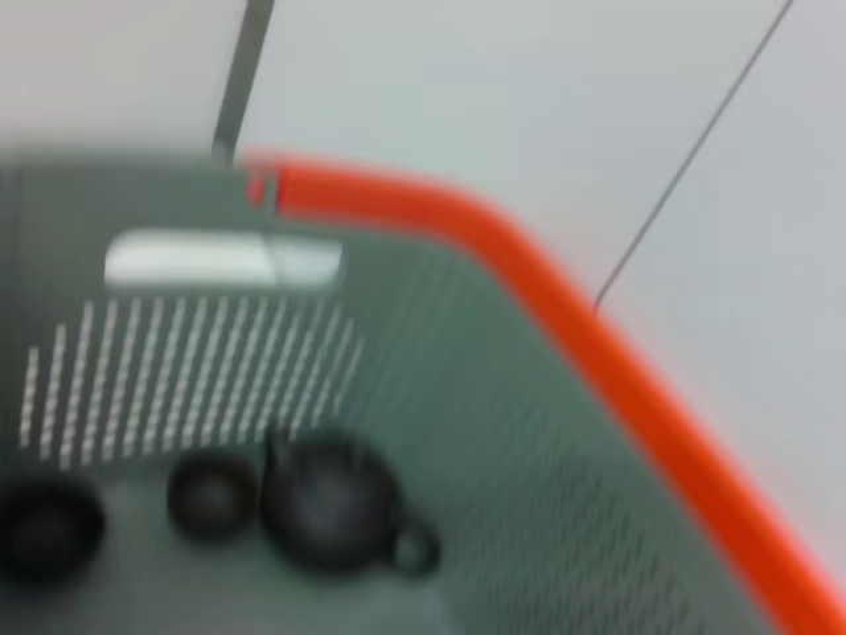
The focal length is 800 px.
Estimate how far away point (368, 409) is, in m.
0.470
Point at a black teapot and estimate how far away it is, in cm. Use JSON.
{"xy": [333, 508], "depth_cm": 41.8}
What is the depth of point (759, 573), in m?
0.303
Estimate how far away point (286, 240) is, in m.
0.376
